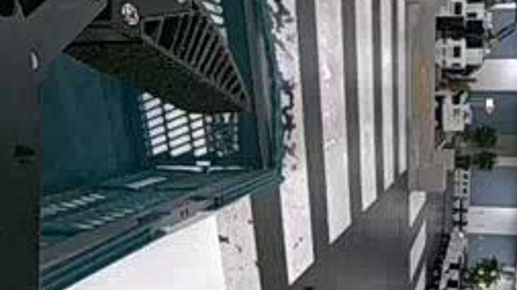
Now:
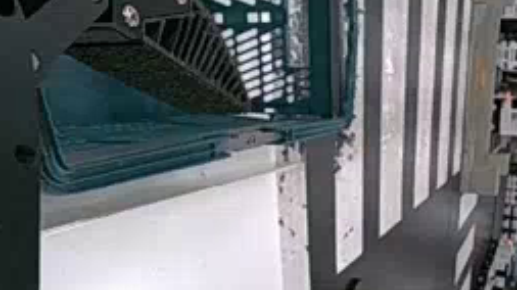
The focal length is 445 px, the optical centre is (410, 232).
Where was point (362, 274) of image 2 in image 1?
[315, 282]
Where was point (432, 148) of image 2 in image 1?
[377, 148]
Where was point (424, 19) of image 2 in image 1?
[358, 22]
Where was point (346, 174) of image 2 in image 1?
[291, 184]
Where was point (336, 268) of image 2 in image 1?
[288, 279]
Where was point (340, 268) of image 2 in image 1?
[292, 279]
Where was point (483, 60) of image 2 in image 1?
[421, 58]
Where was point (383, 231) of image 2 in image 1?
[333, 237]
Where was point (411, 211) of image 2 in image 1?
[361, 214]
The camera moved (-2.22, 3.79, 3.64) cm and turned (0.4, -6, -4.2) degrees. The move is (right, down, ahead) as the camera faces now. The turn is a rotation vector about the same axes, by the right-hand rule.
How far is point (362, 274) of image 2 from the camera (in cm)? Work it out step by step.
Same point in image 1: (315, 282)
Lens distortion: small
Without the rotation = (315, 282) rotated by (-0.4, 6, 4.2) degrees = (359, 279)
Parallax in y = 279 - 274 = 5 px, too small to triangulate
Depth by eye ≈ 310.4 cm
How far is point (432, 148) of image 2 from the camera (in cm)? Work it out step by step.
Same point in image 1: (377, 148)
Lens distortion: small
Without the rotation = (377, 148) rotated by (-0.4, 6, 4.2) degrees = (430, 151)
Parallax in y = 151 - 148 = 3 px, too small to triangulate
Depth by eye ≈ 459.3 cm
